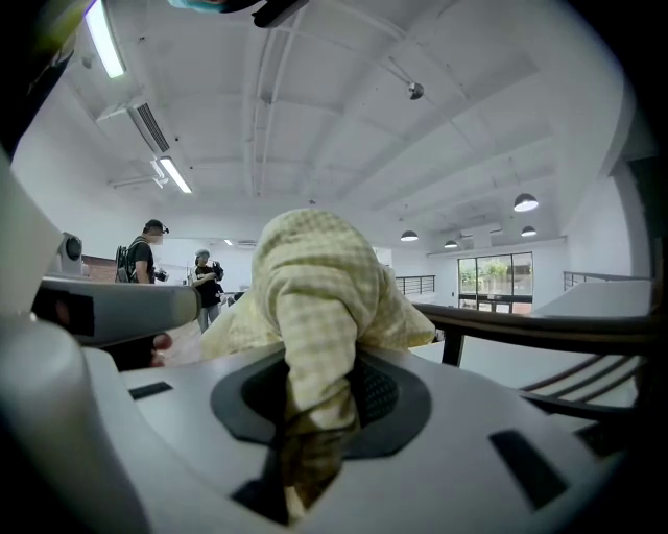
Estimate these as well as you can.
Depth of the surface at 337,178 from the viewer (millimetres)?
3686
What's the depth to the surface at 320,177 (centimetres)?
361.2
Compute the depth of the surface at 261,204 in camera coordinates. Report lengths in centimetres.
389.9
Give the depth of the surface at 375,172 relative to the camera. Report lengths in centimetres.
321.7
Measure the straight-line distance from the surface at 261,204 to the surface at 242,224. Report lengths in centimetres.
72.7
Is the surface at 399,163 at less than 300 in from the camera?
yes
